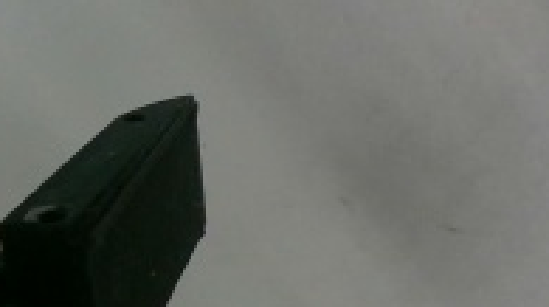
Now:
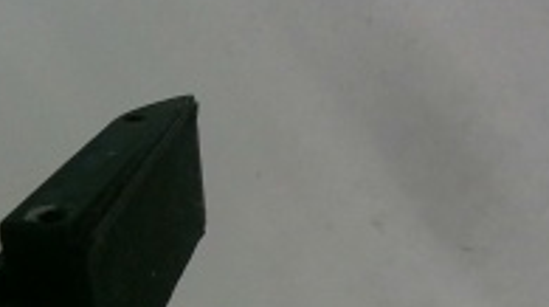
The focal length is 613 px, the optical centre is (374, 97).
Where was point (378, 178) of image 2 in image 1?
[346, 147]
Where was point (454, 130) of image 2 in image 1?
[435, 88]
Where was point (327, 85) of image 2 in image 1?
[283, 37]
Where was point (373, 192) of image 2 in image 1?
[340, 164]
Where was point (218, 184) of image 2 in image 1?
hidden
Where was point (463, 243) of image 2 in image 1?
[448, 222]
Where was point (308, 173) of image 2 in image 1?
[263, 142]
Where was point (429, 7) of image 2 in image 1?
out of view
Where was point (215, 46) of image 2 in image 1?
out of view
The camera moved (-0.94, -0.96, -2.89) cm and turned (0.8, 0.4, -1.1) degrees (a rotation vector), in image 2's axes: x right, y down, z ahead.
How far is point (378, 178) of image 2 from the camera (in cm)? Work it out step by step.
In image 1: (346, 147)
Lens distortion: small
Without the rotation = (346, 147) rotated by (-0.8, -0.4, 1.1) degrees = (341, 155)
Disparity in x = 341 − 378 = -37 px
Pixels from centre = 341 − 374 = -33 px
Depth = (focal length × move right − pixels from centre × move ahead) ÷ disparity = (613 × (-0.94) − (-33) × (-2.89)) ÷ (-37) = (-576.22 − 95.37) ÷ (-37) = -671.59 ÷ (-37) = 18.2 cm
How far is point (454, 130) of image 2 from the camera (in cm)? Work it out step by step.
In image 1: (435, 88)
Lens distortion: small
Without the rotation = (435, 88) rotated by (-0.8, -0.4, 1.1) degrees = (431, 98)
Disparity in y = 98 − 130 = -32 px
Pixels from centre = 98 − 97 = 1 px
Depth = (focal length × move down − pixels from centre × move ahead) ÷ disparity = (613 × (-0.96) − 1 × (-2.89)) ÷ (-32) = (-588.48 − (-2.89)) ÷ (-32) = -585.59 ÷ (-32) = 18.3 cm
